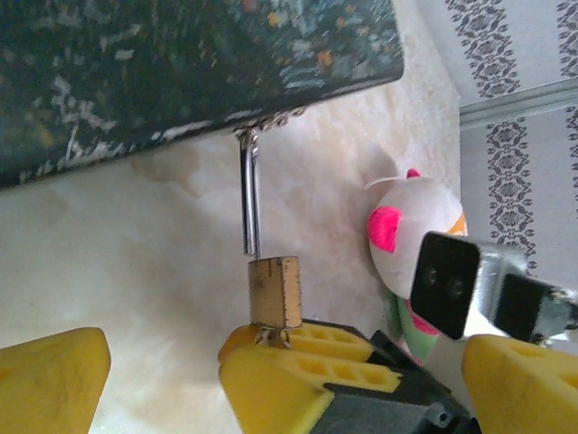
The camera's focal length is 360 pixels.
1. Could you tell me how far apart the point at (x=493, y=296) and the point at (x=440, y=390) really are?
~4.2 cm
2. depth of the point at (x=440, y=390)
~13.8 cm
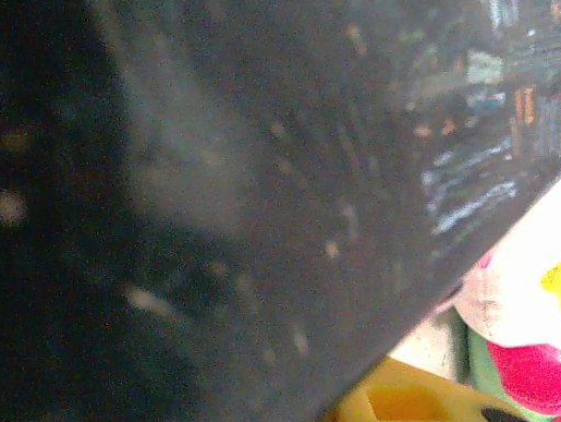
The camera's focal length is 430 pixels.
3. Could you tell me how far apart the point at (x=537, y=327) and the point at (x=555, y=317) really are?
~0.9 cm
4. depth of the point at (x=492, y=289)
~20.1 cm
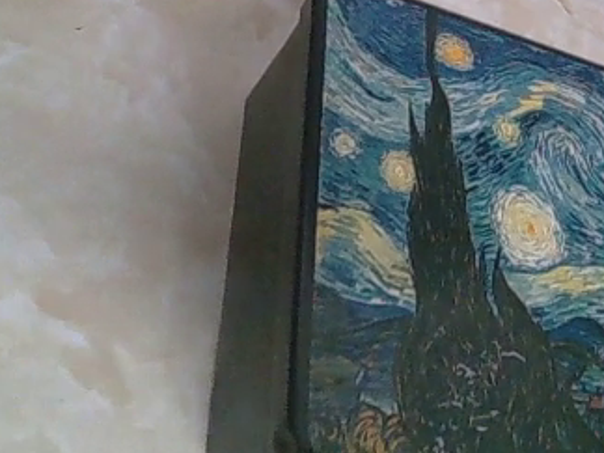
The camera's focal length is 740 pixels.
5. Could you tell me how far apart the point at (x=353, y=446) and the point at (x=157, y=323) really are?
~10.7 cm
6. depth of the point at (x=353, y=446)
~20.9 cm
